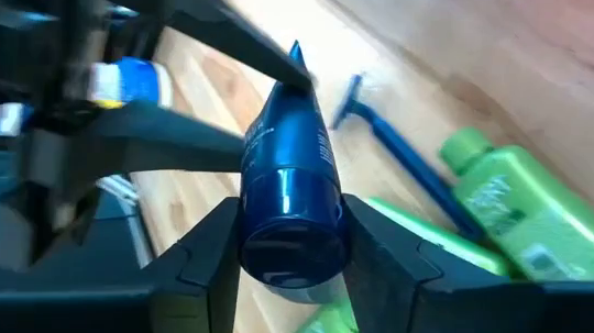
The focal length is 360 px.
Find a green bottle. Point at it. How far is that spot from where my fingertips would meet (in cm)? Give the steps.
Where the fingertips would meet: at (296, 218), depth ≈ 10.9 cm
Green bottle: at (552, 234), depth ≈ 14.3 cm
Ahead = object depth - fingertip depth = 14.3 - 10.9 = 3.4 cm
Right of the fingertips ≈ 10.7 cm
Down from the fingertips ≈ 1.3 cm
Straight-line distance = sqrt(ahead^2 + right^2 + down^2) = sqrt(3.4^2 + 10.7^2 + 1.3^2) = 11.3 cm
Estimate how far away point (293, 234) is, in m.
0.08
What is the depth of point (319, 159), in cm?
10.0
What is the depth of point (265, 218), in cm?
8.4
